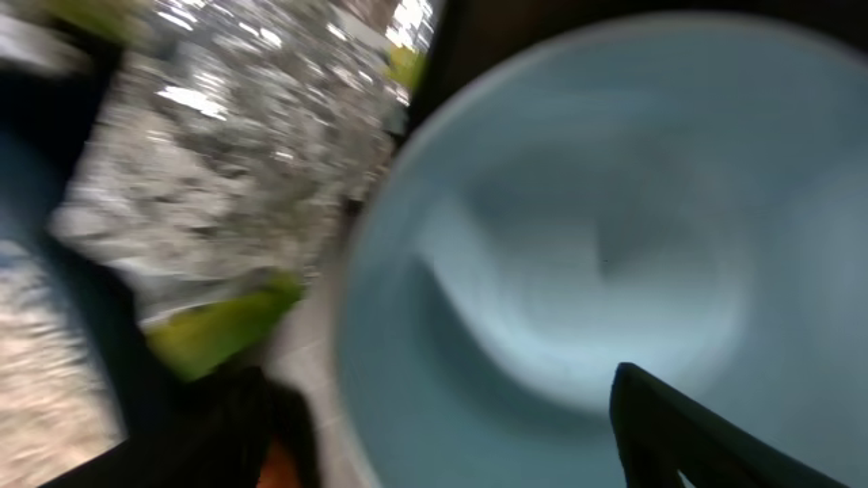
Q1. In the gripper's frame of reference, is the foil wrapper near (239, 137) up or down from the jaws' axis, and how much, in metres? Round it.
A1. You'd move 0.05 metres up.

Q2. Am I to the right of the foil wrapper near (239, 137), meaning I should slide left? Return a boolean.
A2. true

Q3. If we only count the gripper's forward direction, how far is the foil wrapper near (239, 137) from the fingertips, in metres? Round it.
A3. 0.03 metres along the approach axis.

